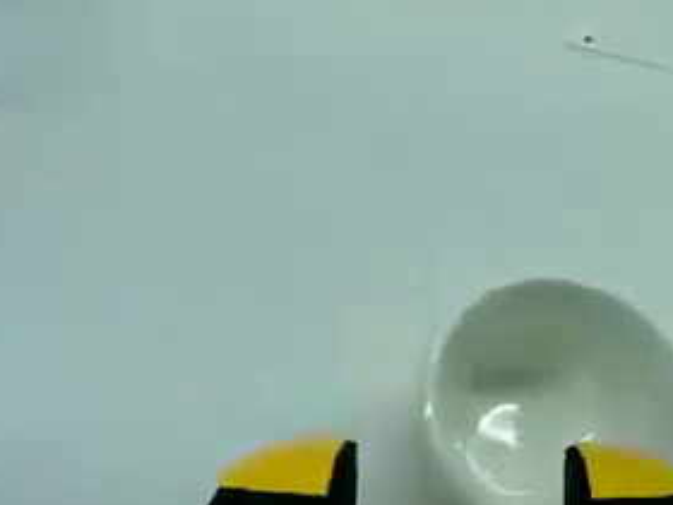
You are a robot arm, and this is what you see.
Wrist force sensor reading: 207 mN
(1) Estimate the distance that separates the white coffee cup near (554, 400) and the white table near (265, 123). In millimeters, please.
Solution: 241 millimetres
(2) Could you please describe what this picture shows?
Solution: The picture shows a shiny white bowl or cup on a pale, smooth surface, with two yellow and black gripper tips at the bottom edge.
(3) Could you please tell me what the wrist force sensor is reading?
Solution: 207 mN
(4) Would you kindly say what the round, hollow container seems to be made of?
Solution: It seems to be made of a glossy, glazed ceramic.
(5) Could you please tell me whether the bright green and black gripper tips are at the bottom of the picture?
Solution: The gripper tips are at the bottom, but they are yellow and black rather than green and black.
